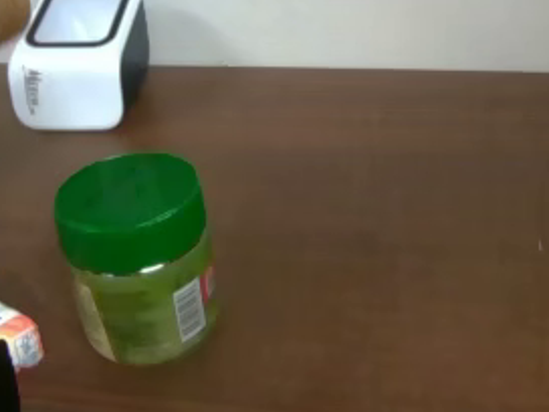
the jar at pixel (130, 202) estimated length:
10 cm.
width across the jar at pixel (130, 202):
6 cm.
